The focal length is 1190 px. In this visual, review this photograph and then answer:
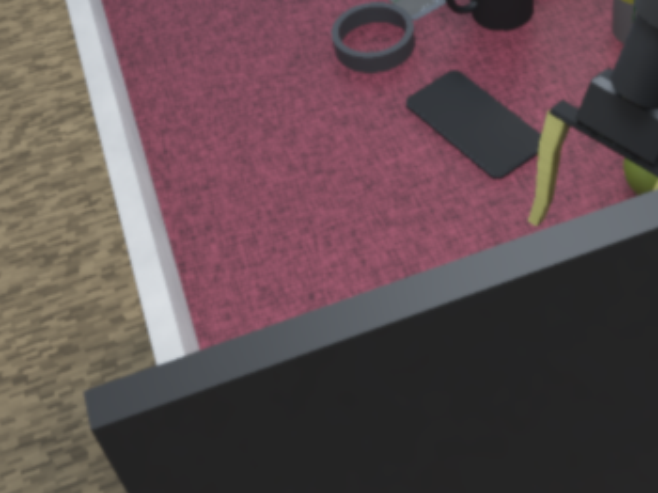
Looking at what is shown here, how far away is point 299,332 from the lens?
52.0cm

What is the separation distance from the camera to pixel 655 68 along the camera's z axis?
799 millimetres

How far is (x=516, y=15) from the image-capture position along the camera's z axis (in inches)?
50.56

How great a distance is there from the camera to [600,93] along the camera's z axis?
843 millimetres

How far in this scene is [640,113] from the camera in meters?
0.831
